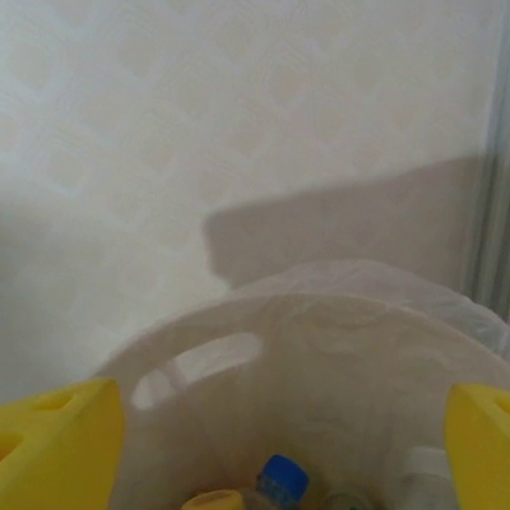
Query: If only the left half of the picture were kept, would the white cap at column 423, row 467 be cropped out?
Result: yes
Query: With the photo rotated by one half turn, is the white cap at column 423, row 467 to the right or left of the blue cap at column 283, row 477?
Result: left
